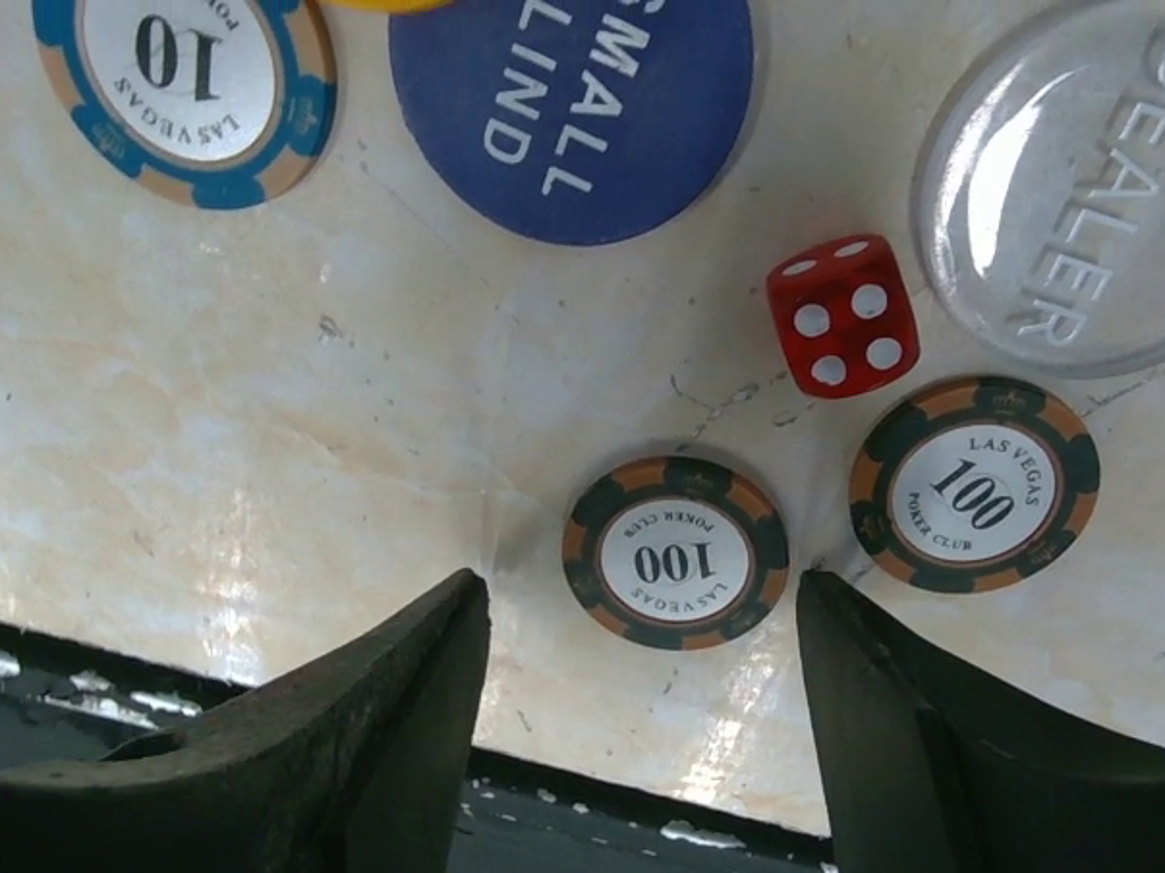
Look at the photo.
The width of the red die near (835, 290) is 0.017 metres.
